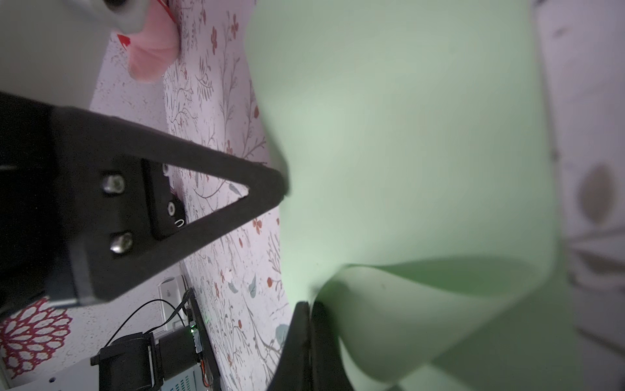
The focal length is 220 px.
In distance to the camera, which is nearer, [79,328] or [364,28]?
[364,28]

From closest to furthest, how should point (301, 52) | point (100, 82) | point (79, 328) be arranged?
point (301, 52) → point (100, 82) → point (79, 328)

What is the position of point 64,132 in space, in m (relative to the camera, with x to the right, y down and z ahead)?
(-0.078, -0.017, 0.069)

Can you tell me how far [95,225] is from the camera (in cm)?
7.5

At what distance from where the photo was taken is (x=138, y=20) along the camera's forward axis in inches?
4.17

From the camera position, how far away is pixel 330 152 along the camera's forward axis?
0.075 m

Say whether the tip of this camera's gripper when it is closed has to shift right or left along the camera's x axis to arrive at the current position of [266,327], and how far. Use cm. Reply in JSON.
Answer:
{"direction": "left", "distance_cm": 3.0}

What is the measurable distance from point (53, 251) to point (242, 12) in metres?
0.133

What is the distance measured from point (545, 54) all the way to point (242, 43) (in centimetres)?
13.6

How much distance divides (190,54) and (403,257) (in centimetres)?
27.7

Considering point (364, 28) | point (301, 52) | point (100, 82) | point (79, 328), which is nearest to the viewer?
point (364, 28)

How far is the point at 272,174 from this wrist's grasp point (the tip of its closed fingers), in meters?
0.060

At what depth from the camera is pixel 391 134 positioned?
57 mm

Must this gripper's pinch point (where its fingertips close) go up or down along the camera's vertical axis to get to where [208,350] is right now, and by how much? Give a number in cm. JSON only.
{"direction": "down", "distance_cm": 19.1}

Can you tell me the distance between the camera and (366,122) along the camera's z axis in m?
0.061

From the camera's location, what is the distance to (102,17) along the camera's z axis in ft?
0.306

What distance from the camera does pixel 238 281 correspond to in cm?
19.4

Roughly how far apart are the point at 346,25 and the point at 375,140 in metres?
0.032

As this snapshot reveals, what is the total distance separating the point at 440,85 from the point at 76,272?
4.67 inches

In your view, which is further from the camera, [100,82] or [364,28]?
[100,82]

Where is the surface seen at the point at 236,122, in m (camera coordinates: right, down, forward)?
(-0.051, -0.043, 0.150)

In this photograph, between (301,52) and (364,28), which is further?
(301,52)

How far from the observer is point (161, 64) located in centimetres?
26.5

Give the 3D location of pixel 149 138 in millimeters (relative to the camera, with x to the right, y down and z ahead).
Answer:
(-60, -18, 80)

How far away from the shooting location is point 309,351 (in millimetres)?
70

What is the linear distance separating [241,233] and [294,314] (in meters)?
0.099

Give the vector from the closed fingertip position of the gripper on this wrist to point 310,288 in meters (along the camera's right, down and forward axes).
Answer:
(0.001, -0.008, 0.007)
